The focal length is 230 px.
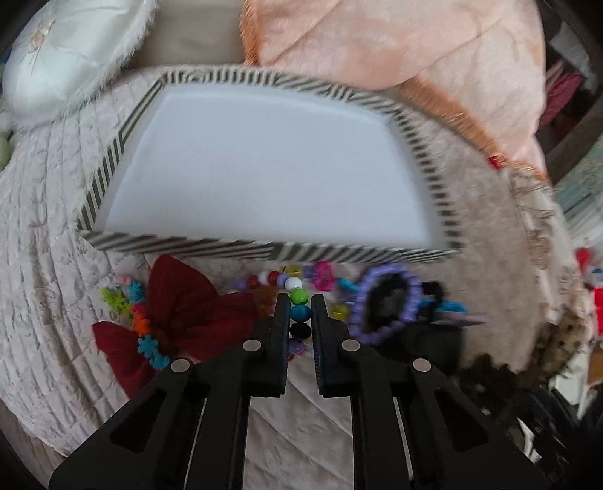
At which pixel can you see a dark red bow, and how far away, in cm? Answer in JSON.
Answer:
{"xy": [188, 313], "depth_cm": 11.8}

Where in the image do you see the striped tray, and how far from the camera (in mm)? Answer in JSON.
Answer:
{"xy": [263, 250], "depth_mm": 148}

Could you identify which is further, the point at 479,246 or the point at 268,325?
the point at 479,246

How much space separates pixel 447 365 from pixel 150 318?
0.198 metres

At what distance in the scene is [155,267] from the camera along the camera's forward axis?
0.378ft

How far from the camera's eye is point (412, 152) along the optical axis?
25.8cm

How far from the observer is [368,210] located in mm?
216

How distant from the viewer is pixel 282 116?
24.4 cm

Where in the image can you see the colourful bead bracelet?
(299, 297)

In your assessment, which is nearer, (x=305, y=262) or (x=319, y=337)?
(x=319, y=337)

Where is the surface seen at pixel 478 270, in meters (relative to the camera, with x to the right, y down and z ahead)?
(0.234, 0.031, 0.234)

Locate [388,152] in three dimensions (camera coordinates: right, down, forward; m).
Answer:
(0.116, -0.122, 0.267)

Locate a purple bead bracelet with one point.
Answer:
(381, 332)

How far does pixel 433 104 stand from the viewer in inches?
13.30

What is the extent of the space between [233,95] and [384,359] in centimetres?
30.9

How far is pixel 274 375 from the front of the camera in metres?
0.068

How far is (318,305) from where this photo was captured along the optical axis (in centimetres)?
10.9

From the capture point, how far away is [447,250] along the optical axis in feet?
0.580

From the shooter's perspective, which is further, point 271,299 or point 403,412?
point 271,299

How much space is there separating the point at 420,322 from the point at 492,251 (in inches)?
9.40

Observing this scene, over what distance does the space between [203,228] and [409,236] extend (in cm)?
19.3
